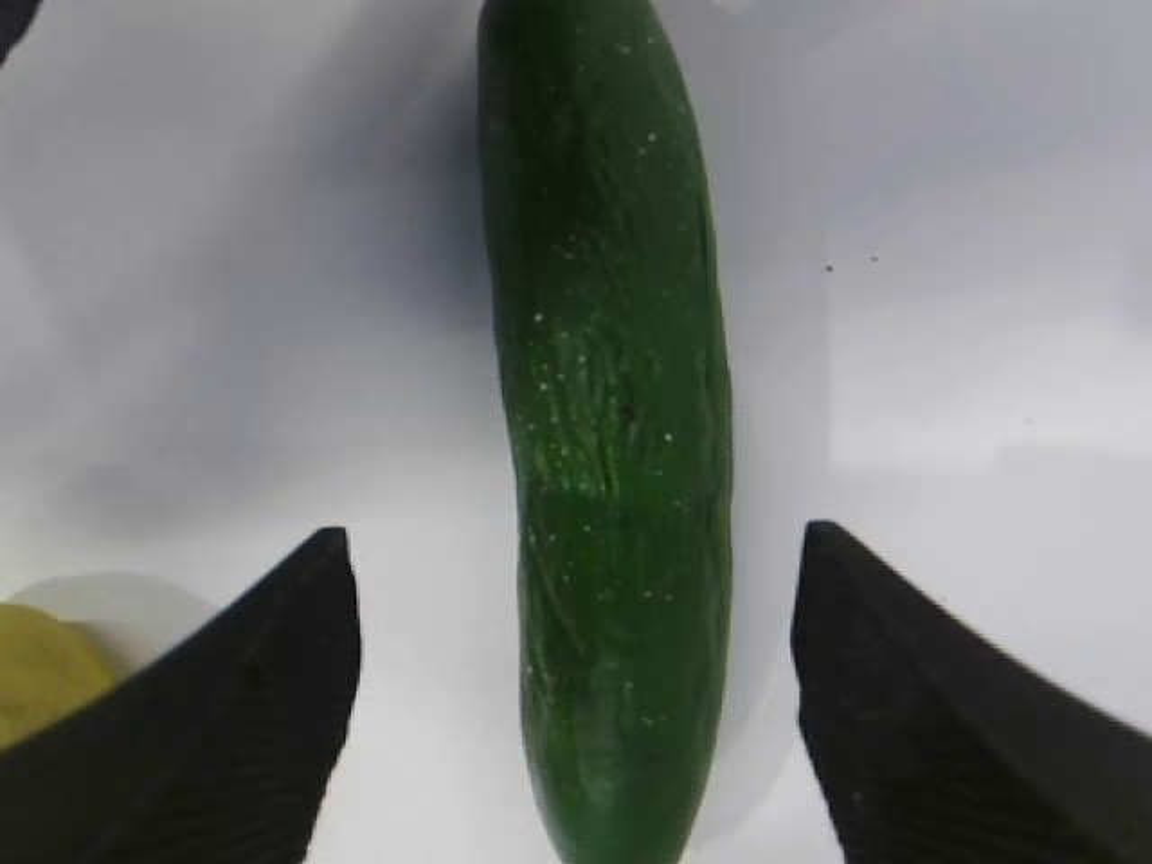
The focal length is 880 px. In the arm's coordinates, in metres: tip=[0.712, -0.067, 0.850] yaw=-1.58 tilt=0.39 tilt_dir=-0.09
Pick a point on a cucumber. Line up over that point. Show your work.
Cucumber: at (611, 414)
Going straight down, the gripper lands at: (561, 535)
Offset right in the picture ≈ 0.009 m
Offset up in the picture ≈ 0.021 m
Picture right, in the arm's axes = (cos(yaw), sin(yaw)) = (cos(-1.58), sin(-1.58)) = (-0.009, -1.000)
Picture up, in the arm's axes = (-sin(yaw), cos(yaw)) = (1.000, -0.009)
Move = offset right · picture right + offset up · picture up = 0.009 · (-0.009, -1.000) + 0.021 · (1.000, -0.009) = (0.021, -0.009) m
Target = tip + move = (0.712, -0.067) + (0.021, -0.009) = (0.733, -0.076) m
Length of the move = √(0.021² + (-0.009)²) = 0.023 m
Lined up before the move (within 0.02 m)? 0.023 ≥ 0.02, so no
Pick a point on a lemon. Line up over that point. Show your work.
Lemon: at (45, 672)
Going straight down, the gripper lands at: (561, 535)
Offset right in the picture ≈ -0.098 m
Offset up in the picture ≈ -0.029 m
Picture right, in the arm's axes = (cos(yaw), sin(yaw)) = (cos(-1.58), sin(-1.58)) = (-0.009, -1.000)
Picture up, in the arm's axes = (-sin(yaw), cos(yaw)) = (1.000, -0.009)
Move = offset right · picture right + offset up · picture up = -0.098 · (-0.009, -1.000) + (-0.029) · (1.000, -0.009) = (-0.028, 0.098) m
Target = tip + move = (0.712, -0.067) + (-0.028, 0.098) = (0.684, 0.031) m
Length of the move = √((-0.028)² + 0.098²) = 0.102 m
Lined up before the move (within 0.02 m)? 0.102 ≥ 0.02, so no
